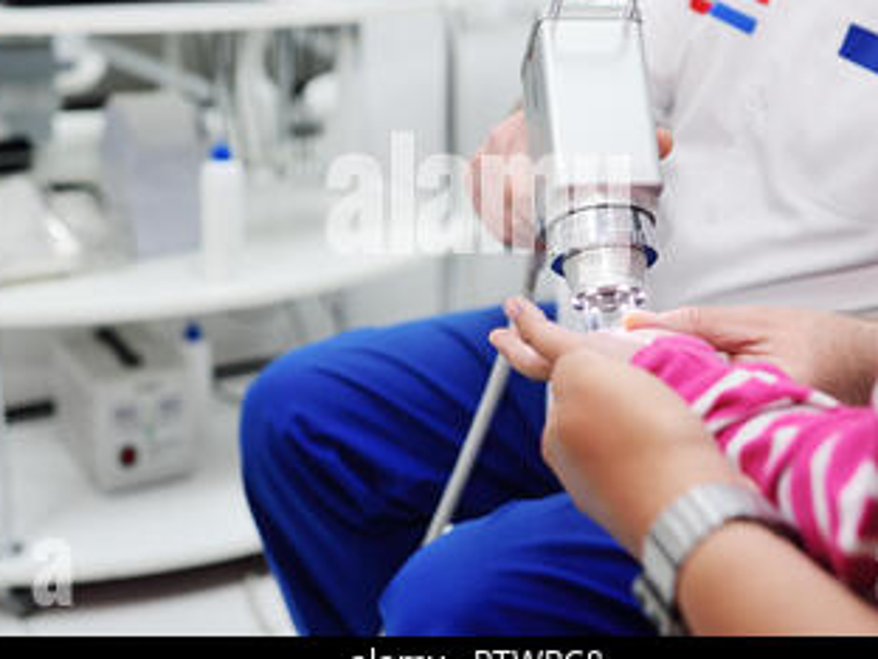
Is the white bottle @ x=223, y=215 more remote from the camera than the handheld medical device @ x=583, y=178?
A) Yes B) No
A
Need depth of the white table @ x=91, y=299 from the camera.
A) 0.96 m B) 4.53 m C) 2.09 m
C
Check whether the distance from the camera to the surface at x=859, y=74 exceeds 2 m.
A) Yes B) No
B
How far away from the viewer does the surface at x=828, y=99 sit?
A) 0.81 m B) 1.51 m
B
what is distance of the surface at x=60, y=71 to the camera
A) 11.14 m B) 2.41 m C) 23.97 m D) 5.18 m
B
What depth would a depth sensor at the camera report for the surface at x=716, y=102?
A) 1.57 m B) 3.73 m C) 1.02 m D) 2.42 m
A
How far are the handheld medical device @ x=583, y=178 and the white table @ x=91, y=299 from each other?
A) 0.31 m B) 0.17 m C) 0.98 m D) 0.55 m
C
